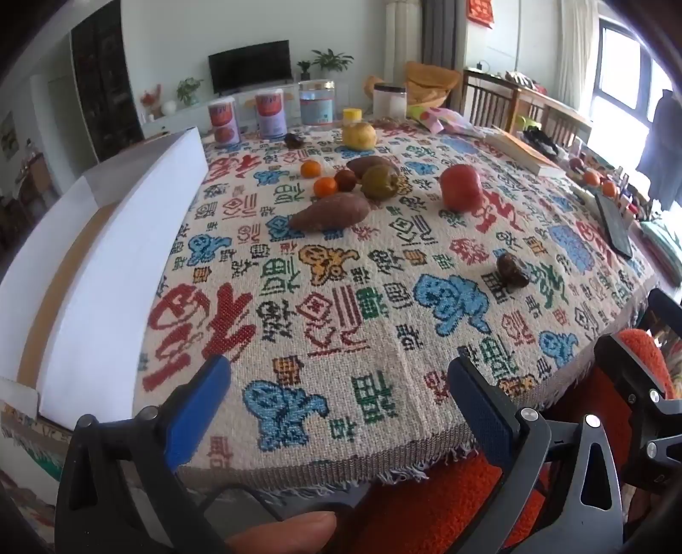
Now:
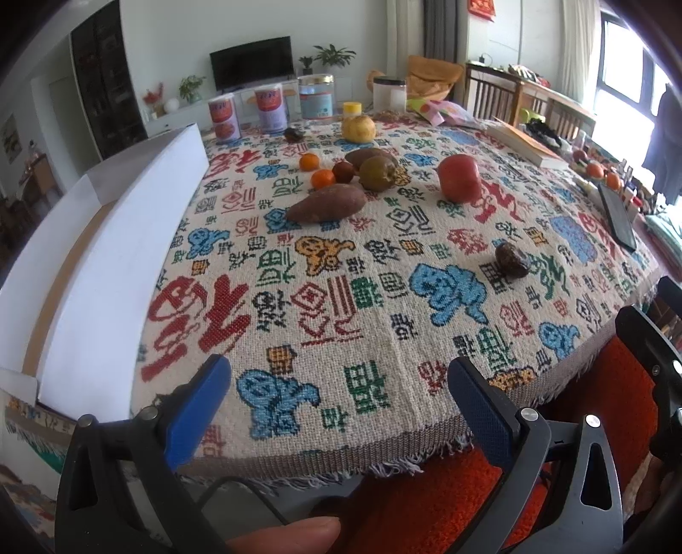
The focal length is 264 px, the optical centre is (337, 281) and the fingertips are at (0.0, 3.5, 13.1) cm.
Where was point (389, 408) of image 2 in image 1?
[397, 417]
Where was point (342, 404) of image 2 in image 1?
[350, 415]
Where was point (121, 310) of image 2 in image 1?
[122, 318]
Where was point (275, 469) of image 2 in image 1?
[284, 480]
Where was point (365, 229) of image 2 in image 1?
[368, 238]
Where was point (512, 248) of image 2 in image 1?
[513, 259]
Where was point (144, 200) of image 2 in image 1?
[145, 205]
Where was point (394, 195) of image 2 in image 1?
[397, 204]
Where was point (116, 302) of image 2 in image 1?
[116, 310]
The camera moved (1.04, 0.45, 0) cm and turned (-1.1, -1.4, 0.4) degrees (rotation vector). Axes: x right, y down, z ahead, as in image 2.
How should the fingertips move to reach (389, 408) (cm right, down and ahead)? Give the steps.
Same point in image 1: (397, 417)
Lens distortion: too large to triangulate
Depth ≈ 16.5 cm
Right of the camera ≈ 3.6 cm
Down from the camera ≈ 8.8 cm
From the fingertips = (right, down, depth) - fingertips = (3.6, 8.8, 16.5) - (0.0, 3.5, 13.1) = (3.6, 5.3, 3.4) cm
Between the fingers? no
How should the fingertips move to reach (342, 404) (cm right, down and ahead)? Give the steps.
Same point in image 1: (350, 415)
Lens distortion: too large to triangulate
Depth ≈ 16.9 cm
Right of the camera ≈ 0.3 cm
Down from the camera ≈ 8.5 cm
From the fingertips = (right, down, depth) - fingertips = (0.3, 8.5, 16.9) - (0.0, 3.5, 13.1) = (0.3, 5.0, 3.8) cm
Between the fingers? no
